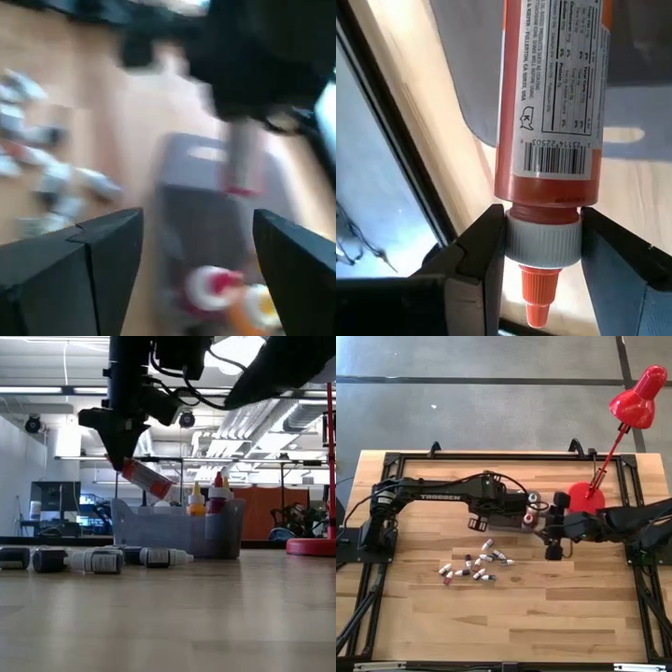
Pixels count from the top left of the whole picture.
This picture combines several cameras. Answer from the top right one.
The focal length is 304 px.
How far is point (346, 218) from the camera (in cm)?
276.5
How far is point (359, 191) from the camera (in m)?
2.359
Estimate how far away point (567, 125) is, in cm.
8.7
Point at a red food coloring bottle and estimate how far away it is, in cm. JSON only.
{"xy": [549, 92], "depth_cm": 8.6}
